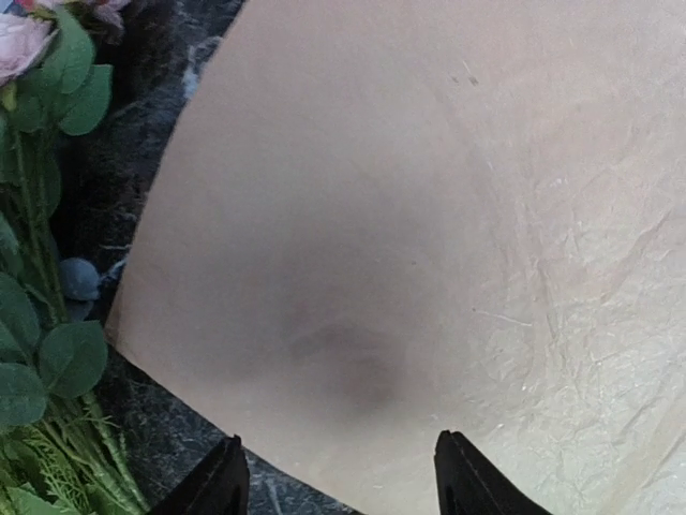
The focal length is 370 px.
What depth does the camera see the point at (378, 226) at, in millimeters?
About 124 mm
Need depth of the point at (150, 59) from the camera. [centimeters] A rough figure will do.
About 15 cm
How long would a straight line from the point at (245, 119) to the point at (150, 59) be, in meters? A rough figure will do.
About 0.07 m
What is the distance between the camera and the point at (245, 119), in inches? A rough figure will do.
About 5 in
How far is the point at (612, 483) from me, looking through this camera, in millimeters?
About 101 mm
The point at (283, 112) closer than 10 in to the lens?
Yes
